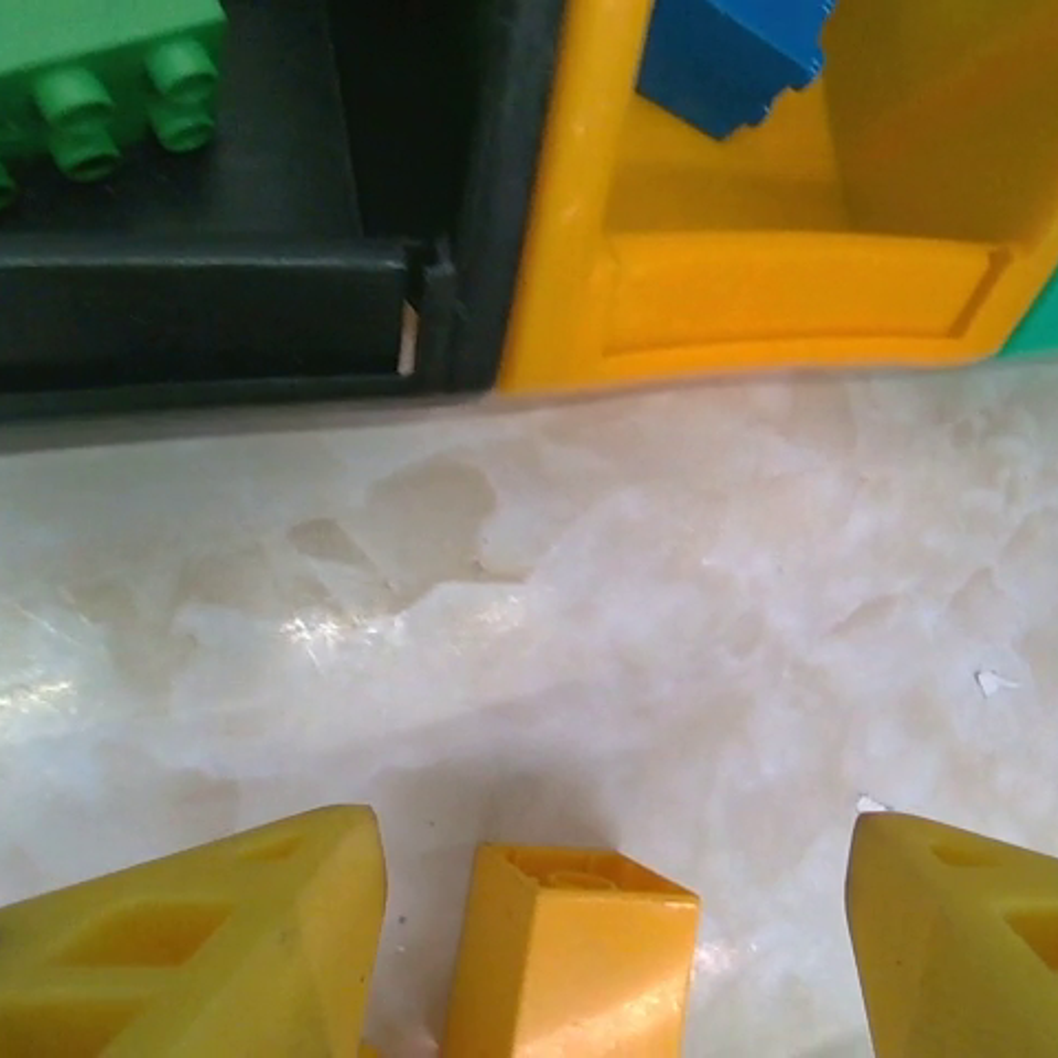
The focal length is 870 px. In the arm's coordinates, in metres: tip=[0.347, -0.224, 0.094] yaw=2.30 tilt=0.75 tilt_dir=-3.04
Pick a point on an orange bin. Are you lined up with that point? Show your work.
Orange bin: pixel (728, 281)
Going straight down, the gripper lands at: (413, 765)
Gap right in the image ≈ 0.038 m
Gap up in the image ≈ 0.085 m
Image right, in the arm's axes = (cos(yaw), sin(yaw)) = (cos(2.30), sin(2.30)) = (-0.666, 0.746)
Image up, in the arm's axes = (-sin(yaw), cos(yaw)) = (-0.746, -0.666)
Move = gap right * image right + gap up * image up = 0.038 * (-0.666, 0.746) + 0.085 * (-0.746, -0.666) = (-0.089, -0.028) m
New position = tip + move = (0.347, -0.224) + (-0.089, -0.028) = (0.258, -0.252) m
Distance to move = sqrt((-0.089)^2 + (-0.028)^2) = 0.093 m
Lined up (within 0.02 m)? 0.093 >= 0.02, so no
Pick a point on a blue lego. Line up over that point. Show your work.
Blue lego: pixel (719, 56)
Going straight down, the gripper lands at: (413, 765)
Gap right in the image ≈ 0.049 m
Gap up in the image ≈ 0.144 m
Image right, in the arm's axes = (cos(yaw), sin(yaw)) = (cos(2.30), sin(2.30)) = (-0.666, 0.746)
Image up, in the arm's axes = (-sin(yaw), cos(yaw)) = (-0.746, -0.666)
Move = gap right * image right + gap up * image up = 0.049 * (-0.666, 0.746) + 0.144 * (-0.746, -0.666) = (-0.140, -0.059) m
New position = tip + move = (0.347, -0.224) + (-0.140, -0.059) = (0.207, -0.283) m
Distance to move = sqrt((-0.140)^2 + (-0.059)^2) = 0.152 m
Already lined up (within 0.02 m)? 0.152 >= 0.02, so no
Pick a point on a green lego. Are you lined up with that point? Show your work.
Green lego: pixel (62, 78)
Going straight down, the gripper lands at: (413, 765)
Gap right in the image ≈ -0.062 m
Gap up in the image ≈ 0.098 m
Image right, in the arm's axes = (cos(yaw), sin(yaw)) = (cos(2.30), sin(2.30)) = (-0.666, 0.746)
Image up, in the arm's axes = (-sin(yaw), cos(yaw)) = (-0.746, -0.666)
Move = gap right * image right + gap up * image up = -0.062 * (-0.666, 0.746) + 0.098 * (-0.746, -0.666) = (-0.032, -0.112) m
New position = tip + move = (0.347, -0.224) + (-0.032, -0.112) = (0.315, -0.336) m
Distance to move = sqrt((-0.032)^2 + (-0.112)^2) = 0.116 m
Lined up (within 0.02 m)? 0.116 >= 0.02, so no
